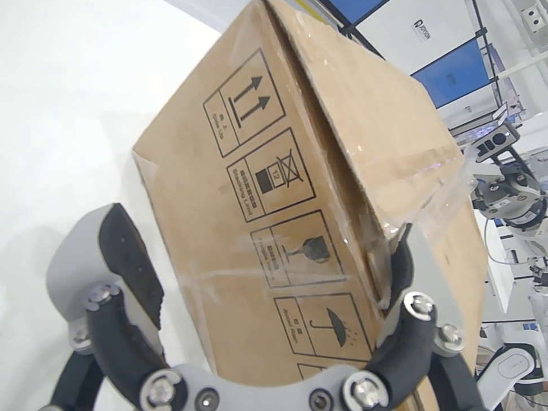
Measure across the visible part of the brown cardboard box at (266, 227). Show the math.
True size ≈ 24.8 cm
Edges: (200, 336), (373, 54)
Apparent size = √((373 − 200)² + (336 − 54)²) = 331 px
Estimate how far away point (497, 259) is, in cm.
147.0
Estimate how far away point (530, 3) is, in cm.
363.8
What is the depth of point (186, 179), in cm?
18.0
